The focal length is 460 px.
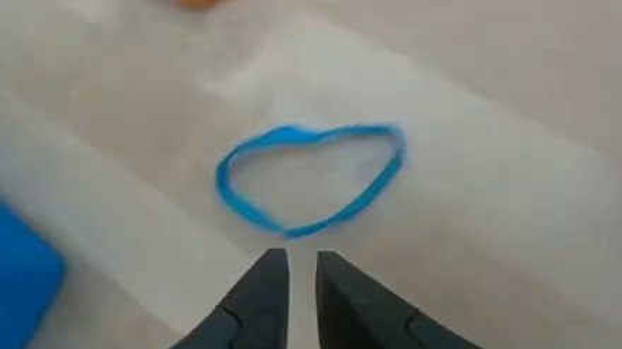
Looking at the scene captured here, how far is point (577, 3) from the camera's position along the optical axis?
0.536 feet

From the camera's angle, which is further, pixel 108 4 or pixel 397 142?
pixel 108 4

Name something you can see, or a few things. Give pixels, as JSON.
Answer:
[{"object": "blue rubber band", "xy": [311, 175]}]

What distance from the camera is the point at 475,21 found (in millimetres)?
170

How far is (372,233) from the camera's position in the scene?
17.3 cm

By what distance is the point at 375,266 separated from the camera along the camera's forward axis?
17.2 centimetres

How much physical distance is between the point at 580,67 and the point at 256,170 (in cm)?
11.7

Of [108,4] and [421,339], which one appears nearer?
[421,339]

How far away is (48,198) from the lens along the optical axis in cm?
20.5

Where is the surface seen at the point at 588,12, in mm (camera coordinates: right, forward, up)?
(91, 162, 53)

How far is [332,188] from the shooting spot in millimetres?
177

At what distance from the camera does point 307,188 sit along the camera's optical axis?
17.9cm

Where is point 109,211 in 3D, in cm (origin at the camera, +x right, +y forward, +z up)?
(-9.1, 19.7, -1.7)

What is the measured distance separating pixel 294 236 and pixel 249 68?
71 millimetres

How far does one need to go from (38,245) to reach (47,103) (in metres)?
0.068

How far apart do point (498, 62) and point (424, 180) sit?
0.047 meters

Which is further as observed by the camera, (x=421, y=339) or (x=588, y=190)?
(x=588, y=190)

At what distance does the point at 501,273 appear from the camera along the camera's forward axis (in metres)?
0.163
